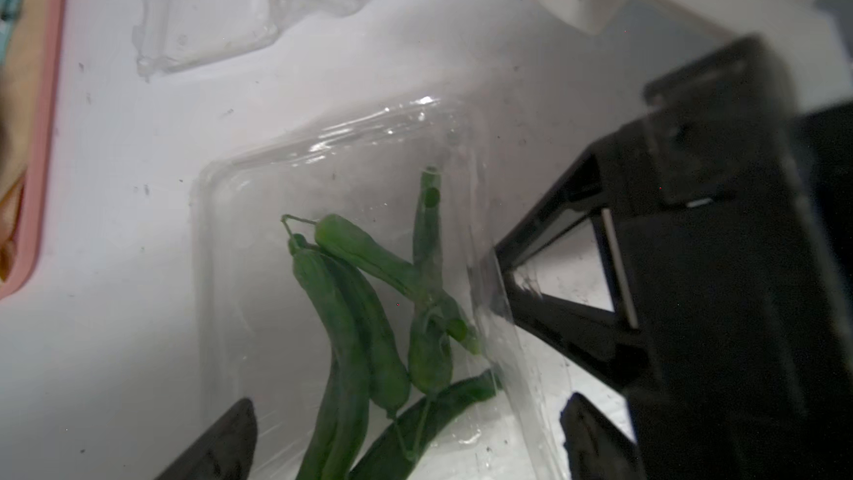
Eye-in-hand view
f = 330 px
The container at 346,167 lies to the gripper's left.
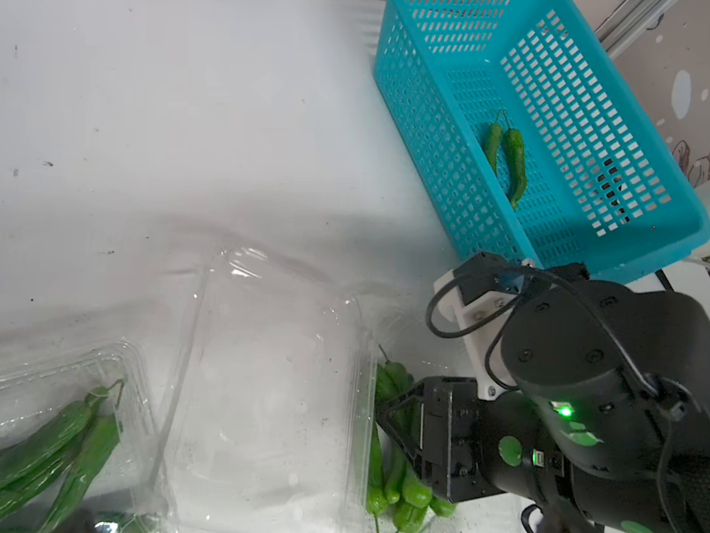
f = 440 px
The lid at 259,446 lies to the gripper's left.
